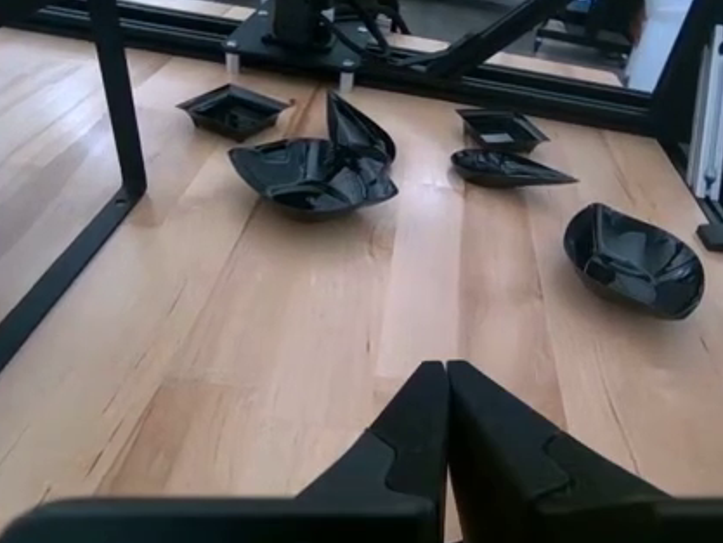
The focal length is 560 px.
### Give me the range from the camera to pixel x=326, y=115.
The depth is 455 mm.

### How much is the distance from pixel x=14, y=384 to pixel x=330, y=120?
Around 286 mm.

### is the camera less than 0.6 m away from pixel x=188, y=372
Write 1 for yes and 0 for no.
1

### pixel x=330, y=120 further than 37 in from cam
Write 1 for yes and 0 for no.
0

